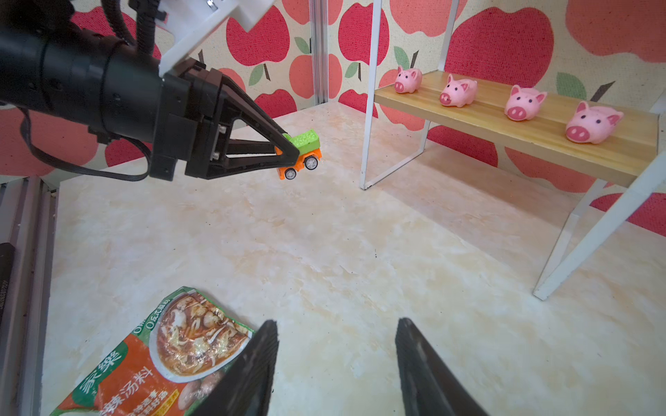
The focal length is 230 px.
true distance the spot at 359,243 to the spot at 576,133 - 10.1 inches
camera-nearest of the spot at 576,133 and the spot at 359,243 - the spot at 576,133
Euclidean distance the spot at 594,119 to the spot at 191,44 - 12.9 inches
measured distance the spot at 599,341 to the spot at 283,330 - 13.2 inches
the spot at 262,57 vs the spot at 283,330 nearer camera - the spot at 283,330
